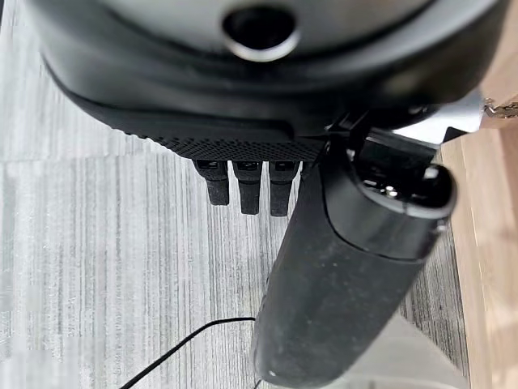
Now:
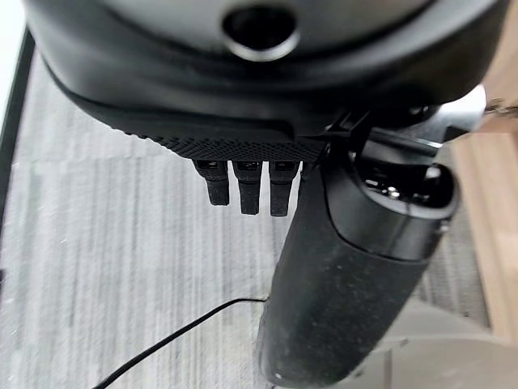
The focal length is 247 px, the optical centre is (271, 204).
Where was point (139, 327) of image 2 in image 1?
[128, 331]
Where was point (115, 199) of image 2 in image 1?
[95, 202]
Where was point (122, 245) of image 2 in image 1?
[106, 249]
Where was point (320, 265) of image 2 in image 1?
on the gripper
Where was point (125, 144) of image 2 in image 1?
[101, 142]
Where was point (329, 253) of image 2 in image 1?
on the gripper
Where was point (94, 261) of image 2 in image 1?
[77, 267]
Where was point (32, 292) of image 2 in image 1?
[17, 299]
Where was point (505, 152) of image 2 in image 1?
[492, 149]
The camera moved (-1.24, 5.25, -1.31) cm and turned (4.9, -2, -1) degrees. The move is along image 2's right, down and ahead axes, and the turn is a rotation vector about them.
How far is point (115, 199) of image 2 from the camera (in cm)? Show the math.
Same point in image 1: (95, 202)
Lens distortion: small
Without the rotation = (95, 202) rotated by (-4.9, 2, 1) degrees = (107, 220)
Disparity in y = 220 - 199 = 21 px
Pixels from centre = 220 - 204 = 16 px
Depth = (focal length * move down - pixels from centre * move ahead) / disparity = (247 * 5.25 - 16 * (-1.31)) / 21 = (1296.75 - (-20.96)) / 21 = 1317.71 / 21 = 62.7 cm
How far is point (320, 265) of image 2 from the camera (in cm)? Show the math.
Same point in image 1: it moves with the camera, so can't triangulate
Depth ~ 6.5 cm
